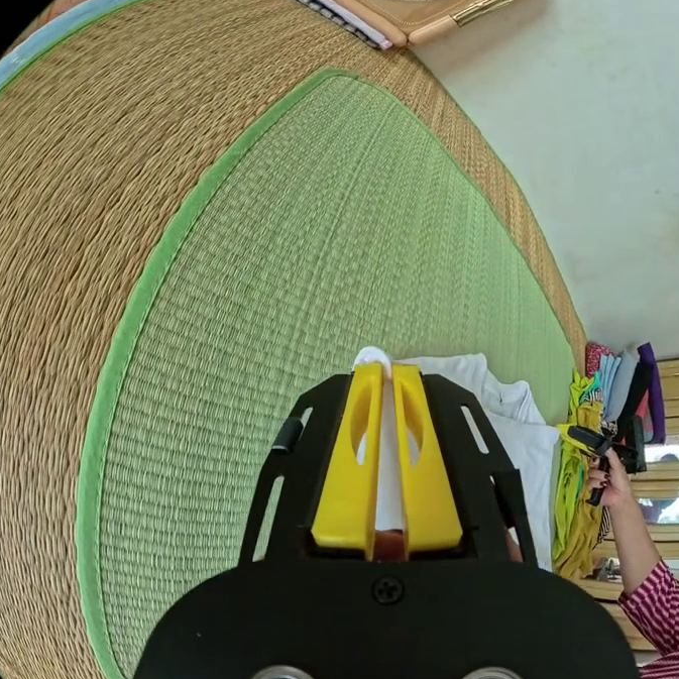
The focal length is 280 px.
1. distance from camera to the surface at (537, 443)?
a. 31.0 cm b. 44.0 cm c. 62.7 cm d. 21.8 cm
b
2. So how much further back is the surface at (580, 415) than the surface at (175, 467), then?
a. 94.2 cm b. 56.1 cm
b
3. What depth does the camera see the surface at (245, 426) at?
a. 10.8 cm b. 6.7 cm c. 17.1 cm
c
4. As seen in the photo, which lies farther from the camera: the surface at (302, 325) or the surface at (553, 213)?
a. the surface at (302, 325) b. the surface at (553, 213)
b
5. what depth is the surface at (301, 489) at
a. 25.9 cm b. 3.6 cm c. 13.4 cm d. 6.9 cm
d
